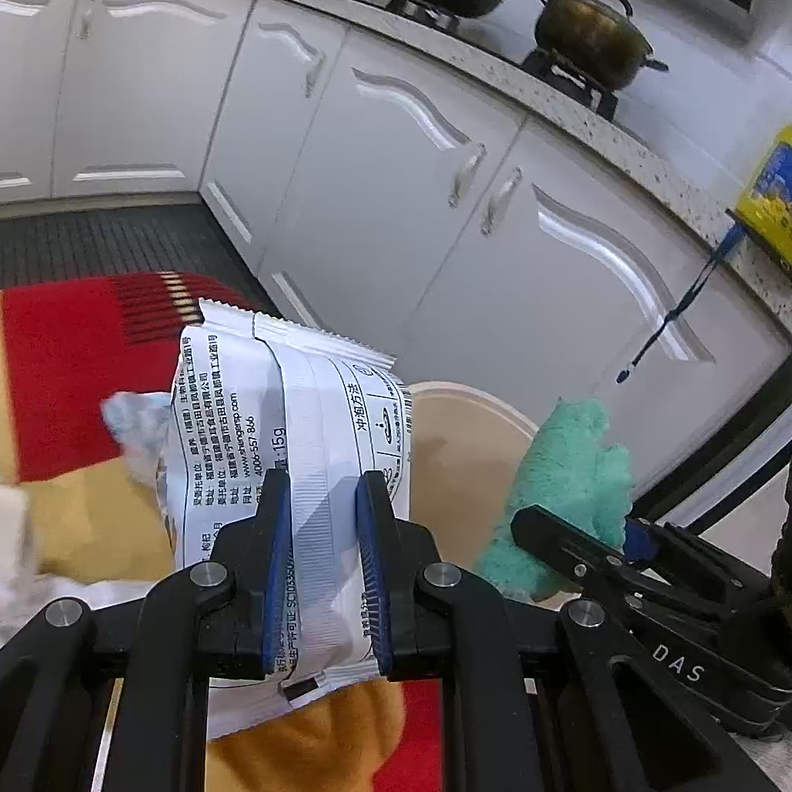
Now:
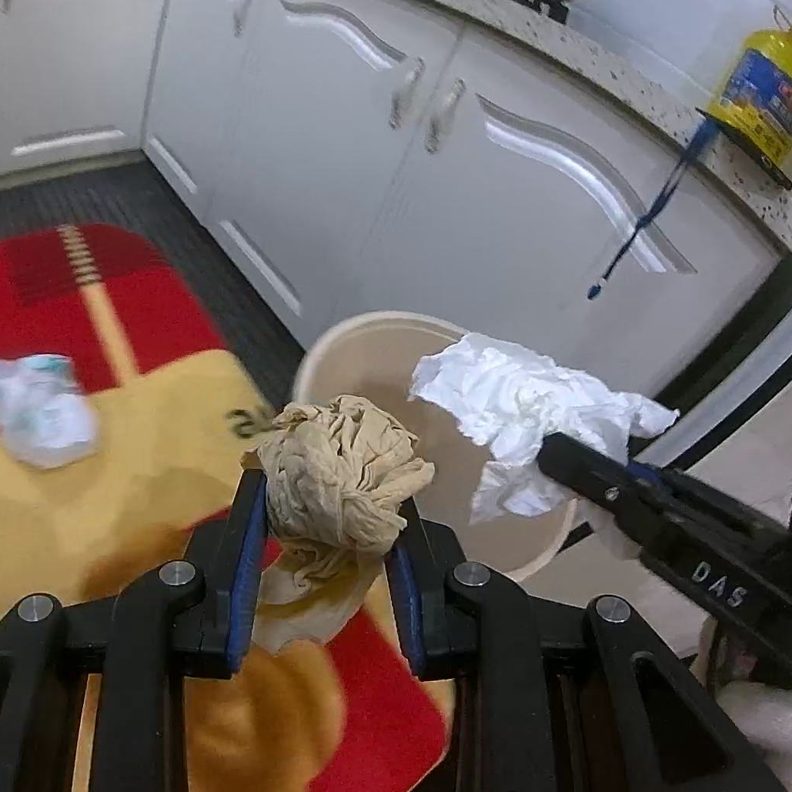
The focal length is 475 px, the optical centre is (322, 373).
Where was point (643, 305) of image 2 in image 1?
[665, 389]
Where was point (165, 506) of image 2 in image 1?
hidden
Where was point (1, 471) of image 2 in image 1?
[117, 493]
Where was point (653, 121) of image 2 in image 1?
[688, 223]
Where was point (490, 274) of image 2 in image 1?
[529, 352]
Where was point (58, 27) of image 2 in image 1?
[132, 61]
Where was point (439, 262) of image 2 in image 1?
[482, 338]
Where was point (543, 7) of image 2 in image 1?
[593, 94]
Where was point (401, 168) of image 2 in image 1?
[455, 246]
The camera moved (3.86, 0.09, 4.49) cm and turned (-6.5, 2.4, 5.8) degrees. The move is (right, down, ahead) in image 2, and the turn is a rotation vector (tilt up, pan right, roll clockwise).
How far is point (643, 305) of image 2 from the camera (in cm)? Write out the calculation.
Same point in image 1: (665, 389)
Lens distortion: too large to triangulate
Estimated depth ~ 41.6 cm
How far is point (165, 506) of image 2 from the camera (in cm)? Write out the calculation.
Same point in image 1: hidden, so can't triangulate
Estimated depth ~ 19.6 cm
